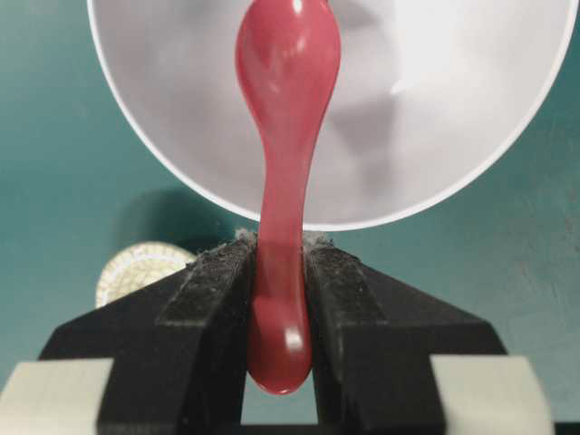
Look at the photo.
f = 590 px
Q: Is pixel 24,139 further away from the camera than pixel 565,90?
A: Yes
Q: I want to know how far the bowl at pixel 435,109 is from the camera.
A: ~21.9 cm
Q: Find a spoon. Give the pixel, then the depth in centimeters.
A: 288,73, 16.8 cm
